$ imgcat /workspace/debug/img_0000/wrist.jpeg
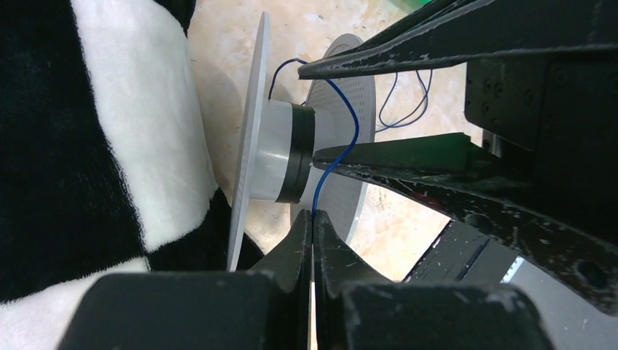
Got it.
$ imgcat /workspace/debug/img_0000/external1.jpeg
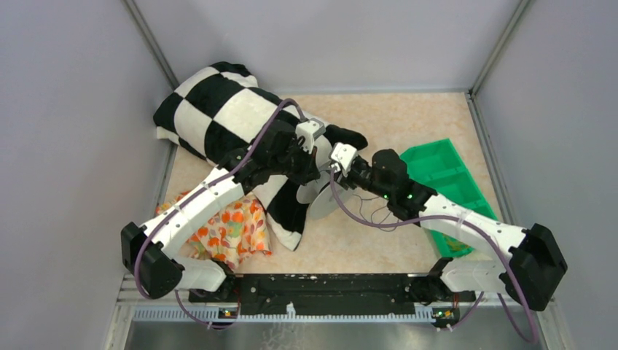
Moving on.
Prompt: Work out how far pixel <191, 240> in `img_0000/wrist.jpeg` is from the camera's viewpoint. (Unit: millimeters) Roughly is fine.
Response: 220 millimetres from the camera.

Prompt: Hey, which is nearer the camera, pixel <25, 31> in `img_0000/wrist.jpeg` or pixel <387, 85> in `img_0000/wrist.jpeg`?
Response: Pixel <25, 31> in `img_0000/wrist.jpeg` is nearer the lens.

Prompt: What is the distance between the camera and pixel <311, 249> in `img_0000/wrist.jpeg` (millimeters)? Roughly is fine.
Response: Approximately 101 millimetres.

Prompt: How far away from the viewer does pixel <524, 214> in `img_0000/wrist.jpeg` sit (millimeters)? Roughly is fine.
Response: Close to 99 millimetres.

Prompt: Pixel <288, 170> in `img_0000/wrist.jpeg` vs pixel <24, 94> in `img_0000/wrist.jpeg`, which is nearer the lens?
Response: The closer one is pixel <24, 94> in `img_0000/wrist.jpeg`.

